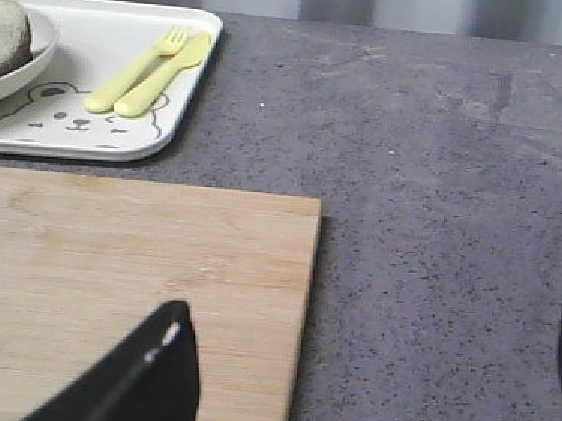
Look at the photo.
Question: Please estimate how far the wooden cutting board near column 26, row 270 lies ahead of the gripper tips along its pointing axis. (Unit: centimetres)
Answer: 23.6 centimetres

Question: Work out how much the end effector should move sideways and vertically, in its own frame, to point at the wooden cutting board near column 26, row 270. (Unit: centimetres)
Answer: left by 18.1 centimetres and down by 12.4 centimetres

